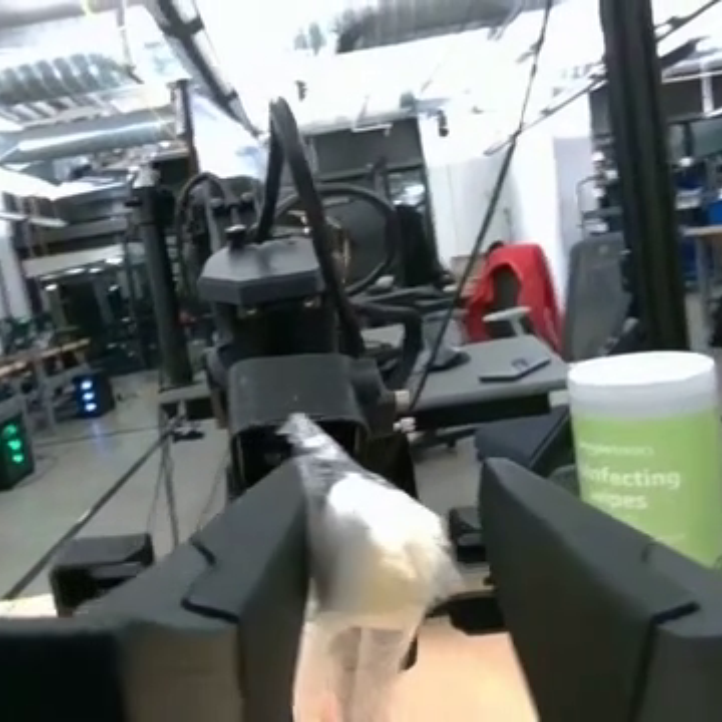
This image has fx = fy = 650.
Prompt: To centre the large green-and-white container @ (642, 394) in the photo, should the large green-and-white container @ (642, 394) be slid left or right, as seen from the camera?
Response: Left

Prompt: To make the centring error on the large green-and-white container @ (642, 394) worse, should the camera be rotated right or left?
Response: Left

